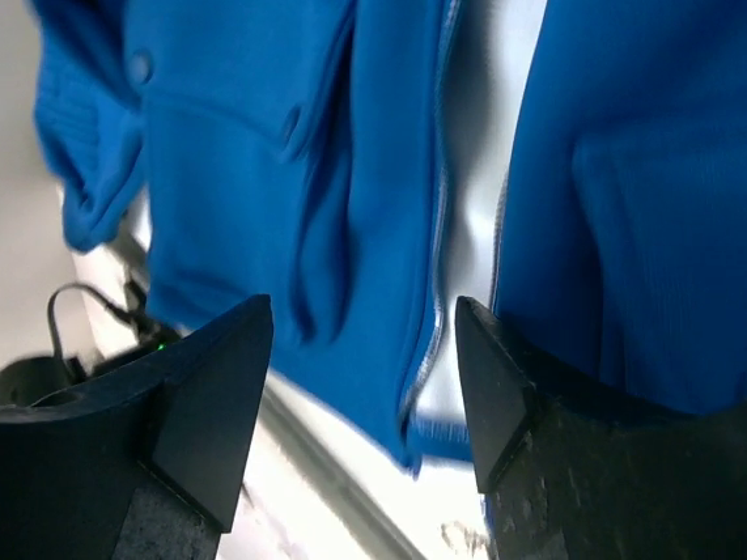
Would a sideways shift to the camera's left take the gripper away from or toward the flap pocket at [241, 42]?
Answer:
Toward.
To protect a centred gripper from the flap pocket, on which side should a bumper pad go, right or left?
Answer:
Left.
